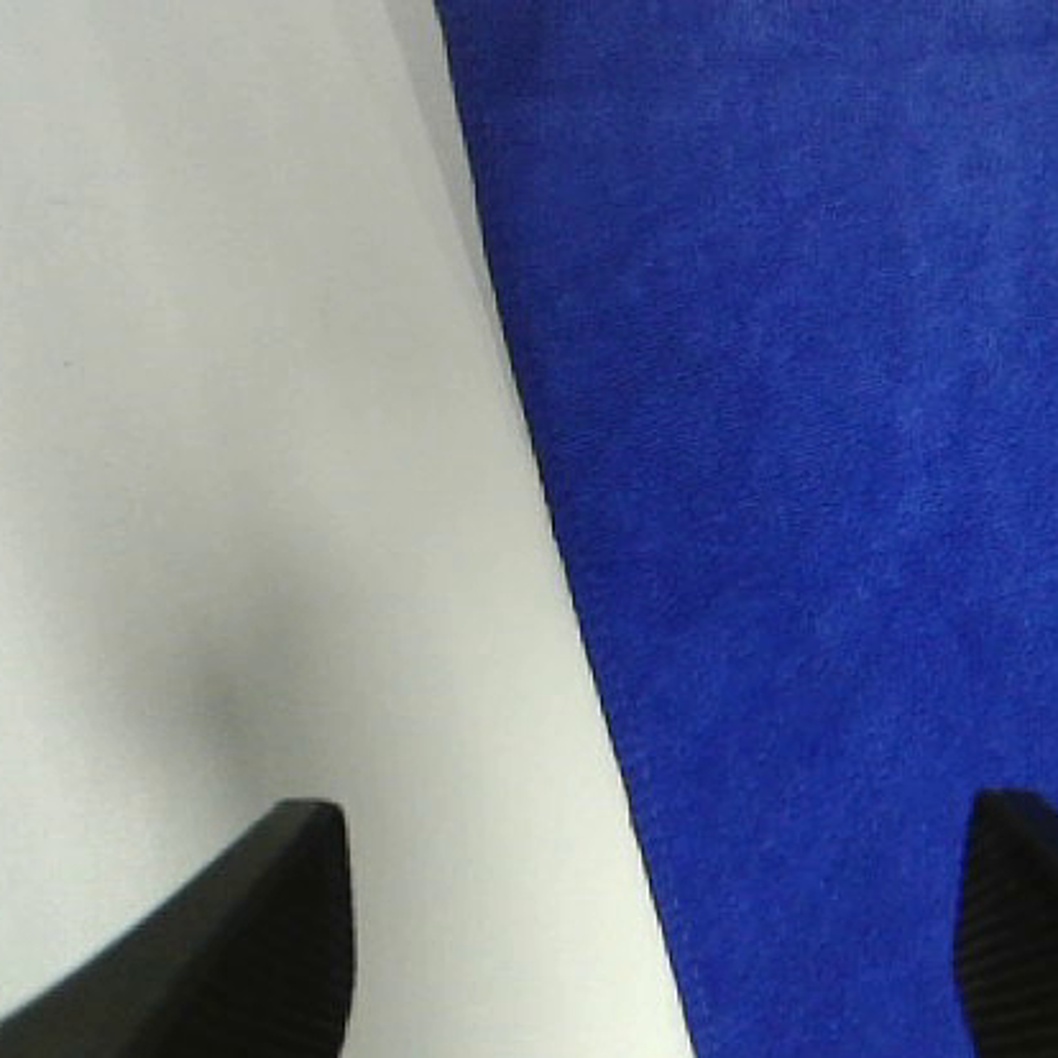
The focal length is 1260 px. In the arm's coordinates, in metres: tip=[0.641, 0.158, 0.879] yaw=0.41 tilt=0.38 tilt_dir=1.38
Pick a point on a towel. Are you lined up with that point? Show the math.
Towel: at (987, 461)
Spot straight below the gripper: (480, 668)
Gap right in the image: about 0.117 m
Gap up in the image: about 0.046 m
Image right, in the arm's axes = (cos(yaw), sin(yaw)) = (cos(0.41), sin(0.41)) = (0.917, 0.399)
Image up, in the arm's axes = (-sin(yaw), cos(yaw)) = (-0.399, 0.917)
Move = gap right * image right + gap up * image up = 0.117 * (0.917, 0.399) + 0.046 * (-0.399, 0.917) = (0.089, 0.089) m
Goal = tip + move = (0.641, 0.158) + (0.089, 0.089) = (0.730, 0.247) m
Length of the move = sqrt(0.089^2 + 0.089^2) = 0.126 m
Lined up (within 0.02 m)? 0.126 >= 0.02, so no
